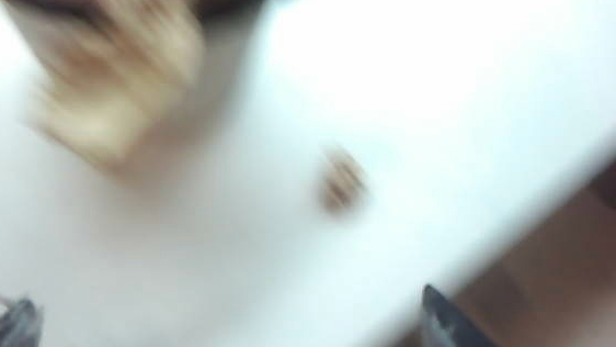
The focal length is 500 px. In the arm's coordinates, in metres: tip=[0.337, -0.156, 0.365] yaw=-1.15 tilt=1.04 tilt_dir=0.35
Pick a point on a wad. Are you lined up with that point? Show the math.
Wad: at (342, 178)
Going straight down, the gripper lands: below the picture
Error right in the picture ≈ 0.115 m
Error up in the picture ≈ 0.167 m
Picture right, in the arm's axes = (cos(yaw), sin(yaw)) = (cos(-1.15), sin(-1.15)) = (0.408, -0.913)
Picture up, in the arm's axes = (-sin(yaw), cos(yaw)) = (0.913, 0.408)
Move = error right · picture right + error up · picture up = 0.115 · (0.408, -0.913) + 0.167 · (0.913, 0.408) = (0.199, -0.037) m
Target = tip + move = (0.337, -0.156) + (0.199, -0.037) = (0.536, -0.193) m
Length of the move = √(0.199² + (-0.037)²) = 0.202 m
Lined up (within 0.02 m)? 0.202 ≥ 0.02, so no
